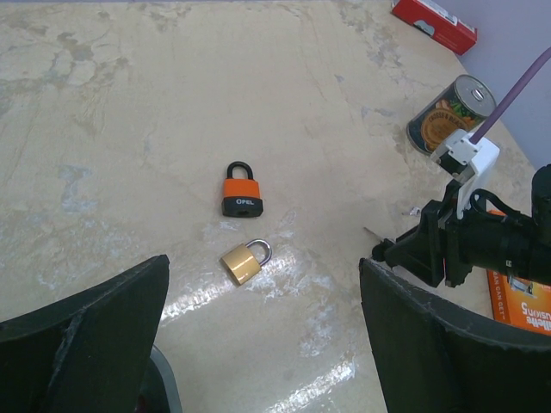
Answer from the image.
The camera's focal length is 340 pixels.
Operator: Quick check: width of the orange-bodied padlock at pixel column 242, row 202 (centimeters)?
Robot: 4.0
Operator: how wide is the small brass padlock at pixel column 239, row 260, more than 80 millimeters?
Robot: No.
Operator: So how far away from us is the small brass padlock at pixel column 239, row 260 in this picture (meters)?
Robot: 0.364
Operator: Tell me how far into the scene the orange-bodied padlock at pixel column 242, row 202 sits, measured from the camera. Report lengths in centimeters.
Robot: 38.0
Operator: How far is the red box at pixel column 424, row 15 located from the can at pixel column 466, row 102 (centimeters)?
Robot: 32.5
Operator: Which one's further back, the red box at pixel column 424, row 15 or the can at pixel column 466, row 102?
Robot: red box
